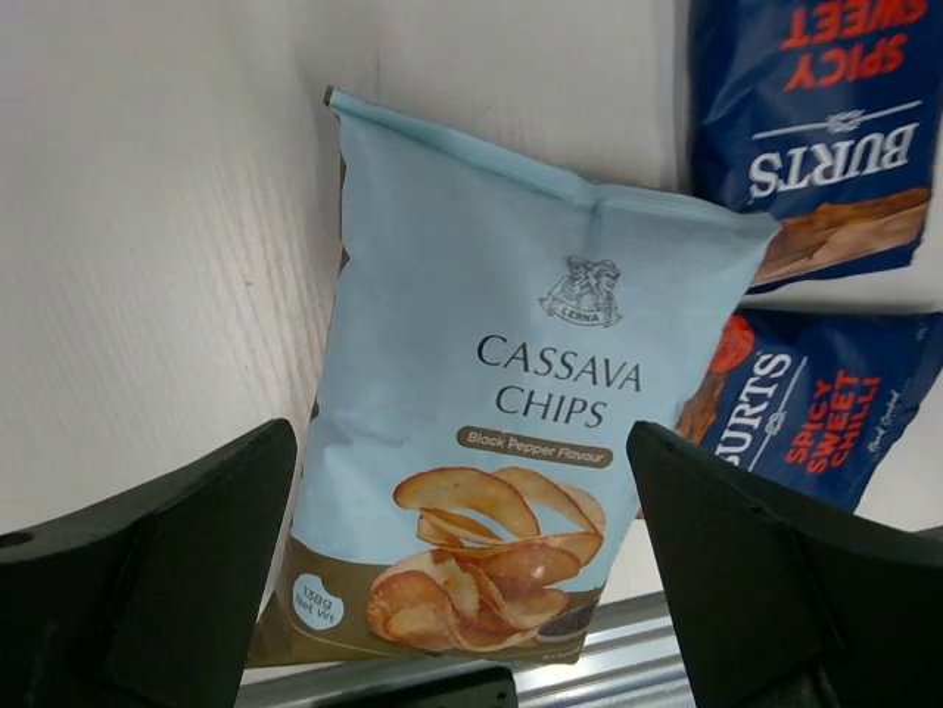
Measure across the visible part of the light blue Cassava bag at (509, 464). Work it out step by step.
Actual size ≈ 21.2 cm
Opposite edges: (483, 655), (552, 167)
Size in pixels = √((552 − 483)² + (655 − 167)²) = 493 px
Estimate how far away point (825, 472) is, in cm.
32.4
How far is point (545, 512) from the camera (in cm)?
22.9
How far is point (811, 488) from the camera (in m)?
0.326
